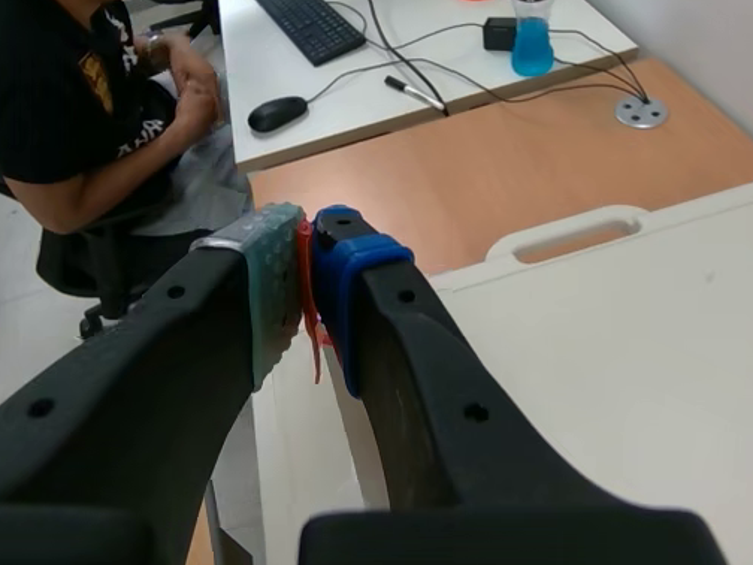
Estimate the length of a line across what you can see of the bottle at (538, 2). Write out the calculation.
Physical span ≈ 5.9 cm
Edges: (514, 2), (553, 2)
Span in pixels = 553 − 514 = 39 px
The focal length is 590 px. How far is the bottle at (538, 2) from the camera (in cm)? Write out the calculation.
Depth = focal length × physical span / span in pixels = 590 × 5.9 / 39 = 89.3 cm
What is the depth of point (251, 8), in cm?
131.5
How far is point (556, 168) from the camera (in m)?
0.821
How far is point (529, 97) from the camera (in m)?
0.936
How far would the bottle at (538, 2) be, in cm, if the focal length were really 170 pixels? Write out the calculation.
Depth = focal length × physical span / span in pixels = 170 × 5.9 / 39 = 25.7 cm
